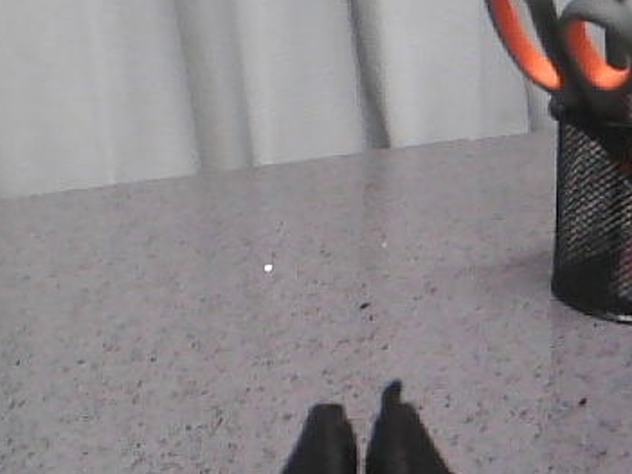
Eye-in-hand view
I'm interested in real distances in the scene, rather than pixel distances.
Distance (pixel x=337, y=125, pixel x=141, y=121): 0.156 m.
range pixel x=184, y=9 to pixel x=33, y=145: 0.143 m.
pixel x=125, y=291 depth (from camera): 0.466 m.
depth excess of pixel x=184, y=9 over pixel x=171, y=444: 0.310 m.
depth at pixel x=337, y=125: 0.704 m.
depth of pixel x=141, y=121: 0.638 m.
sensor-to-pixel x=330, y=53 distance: 0.681 m.
